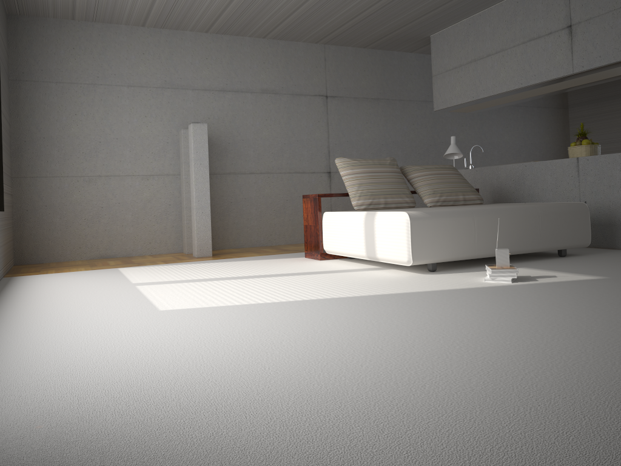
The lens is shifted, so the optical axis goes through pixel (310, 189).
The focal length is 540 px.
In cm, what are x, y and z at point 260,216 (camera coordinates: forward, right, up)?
(802, -75, -39)

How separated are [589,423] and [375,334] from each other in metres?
1.16

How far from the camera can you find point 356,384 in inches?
72.2

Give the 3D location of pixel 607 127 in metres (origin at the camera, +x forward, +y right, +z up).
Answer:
(10.12, 5.61, 1.19)

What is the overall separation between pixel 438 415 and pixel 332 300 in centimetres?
188

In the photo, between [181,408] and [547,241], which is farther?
[547,241]

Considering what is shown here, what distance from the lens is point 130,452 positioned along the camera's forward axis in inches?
55.0

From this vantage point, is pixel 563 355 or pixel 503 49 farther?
pixel 503 49

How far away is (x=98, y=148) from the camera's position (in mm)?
7102

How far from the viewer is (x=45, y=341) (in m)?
2.63

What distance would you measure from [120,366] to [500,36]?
648 cm

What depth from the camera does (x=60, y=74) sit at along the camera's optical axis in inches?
273

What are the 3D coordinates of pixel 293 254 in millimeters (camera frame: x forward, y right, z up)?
(6554, -211, -788)

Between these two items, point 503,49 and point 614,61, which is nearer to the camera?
point 614,61

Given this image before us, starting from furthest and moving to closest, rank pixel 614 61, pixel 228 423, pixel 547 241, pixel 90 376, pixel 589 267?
pixel 614 61
pixel 547 241
pixel 589 267
pixel 90 376
pixel 228 423

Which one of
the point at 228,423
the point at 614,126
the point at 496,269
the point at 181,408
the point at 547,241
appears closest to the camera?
the point at 228,423

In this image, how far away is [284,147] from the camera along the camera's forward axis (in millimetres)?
8230

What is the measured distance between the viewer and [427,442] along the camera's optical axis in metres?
1.38

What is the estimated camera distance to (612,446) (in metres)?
1.32

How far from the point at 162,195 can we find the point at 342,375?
5.93 metres

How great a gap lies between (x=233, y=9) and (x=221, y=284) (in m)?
4.03

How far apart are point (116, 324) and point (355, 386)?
1684 millimetres

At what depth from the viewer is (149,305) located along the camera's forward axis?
350 centimetres
